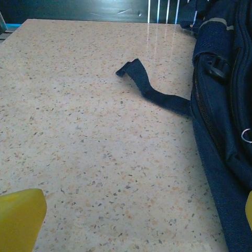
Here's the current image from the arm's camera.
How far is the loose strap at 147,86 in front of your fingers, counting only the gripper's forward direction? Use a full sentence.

The gripper's remaining advance to be level with the loose strap at 147,86 is 7.4 in.

